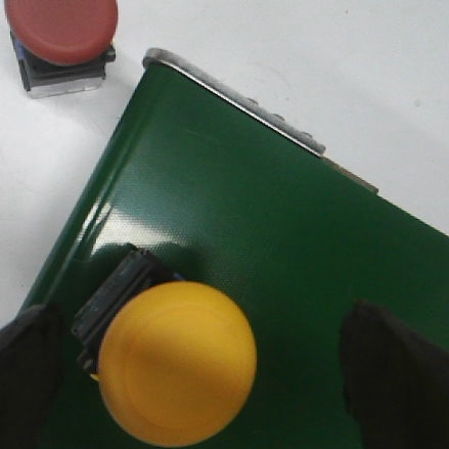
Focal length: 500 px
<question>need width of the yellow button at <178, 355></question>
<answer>Approximately 4.2 cm</answer>
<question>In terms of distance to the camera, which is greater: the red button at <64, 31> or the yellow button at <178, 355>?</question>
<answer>The red button</answer>
